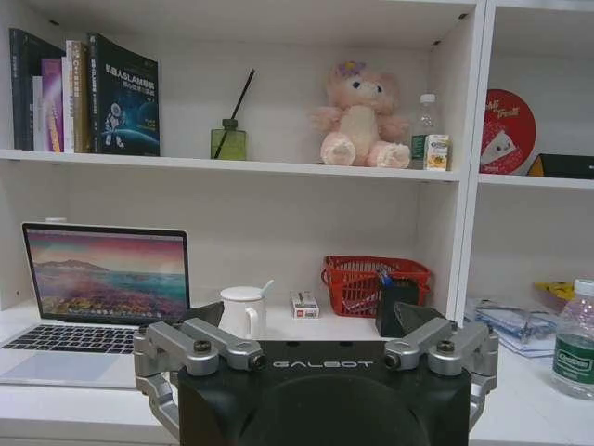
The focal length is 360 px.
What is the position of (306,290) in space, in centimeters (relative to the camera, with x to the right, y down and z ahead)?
(3.3, 14.7, 82.0)

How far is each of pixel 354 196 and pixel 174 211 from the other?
1.293ft

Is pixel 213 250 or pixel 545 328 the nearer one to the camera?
pixel 545 328

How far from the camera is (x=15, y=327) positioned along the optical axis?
64.4 cm

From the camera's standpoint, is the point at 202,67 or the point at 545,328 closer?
the point at 545,328

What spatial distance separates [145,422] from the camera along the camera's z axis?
41.1 cm

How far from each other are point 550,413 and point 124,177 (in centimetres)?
83.8

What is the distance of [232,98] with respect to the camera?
761 millimetres

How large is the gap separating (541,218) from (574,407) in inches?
17.46

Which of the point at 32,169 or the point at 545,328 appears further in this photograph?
the point at 32,169

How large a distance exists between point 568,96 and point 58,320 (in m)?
1.108

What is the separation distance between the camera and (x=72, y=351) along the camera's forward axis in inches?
22.43

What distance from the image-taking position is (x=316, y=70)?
2.475 ft

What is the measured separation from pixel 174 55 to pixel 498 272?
2.760 feet

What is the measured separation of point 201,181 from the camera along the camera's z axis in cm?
78.6

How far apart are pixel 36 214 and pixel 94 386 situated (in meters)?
0.483

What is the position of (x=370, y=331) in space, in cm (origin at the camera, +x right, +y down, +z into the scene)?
(14.7, 19.8, 67.6)

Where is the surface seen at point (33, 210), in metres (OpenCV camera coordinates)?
(-0.554, -0.032, 0.773)

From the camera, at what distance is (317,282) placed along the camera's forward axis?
2.678ft

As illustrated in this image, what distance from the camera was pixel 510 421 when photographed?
445 millimetres

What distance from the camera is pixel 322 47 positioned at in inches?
29.49
